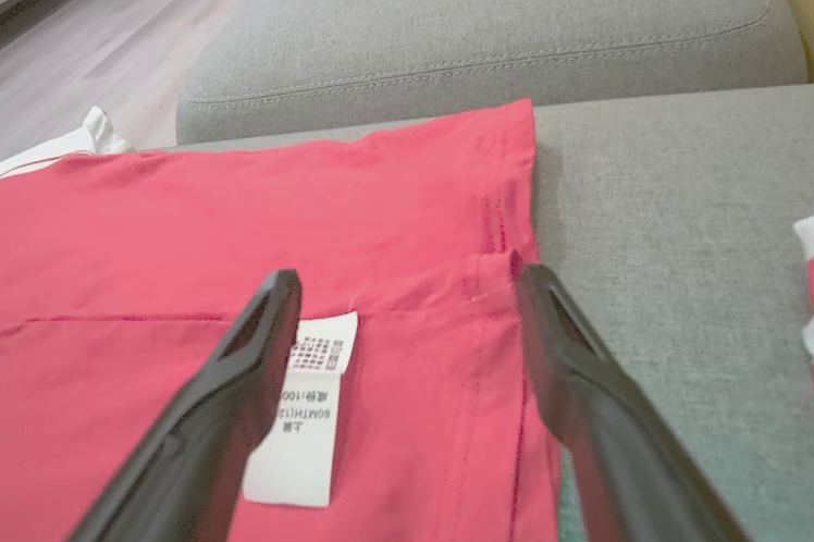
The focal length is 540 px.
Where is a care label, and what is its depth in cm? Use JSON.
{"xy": [286, 478], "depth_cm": 14.4}
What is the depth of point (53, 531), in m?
0.150
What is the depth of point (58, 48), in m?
1.975
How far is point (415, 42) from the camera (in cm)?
43.5
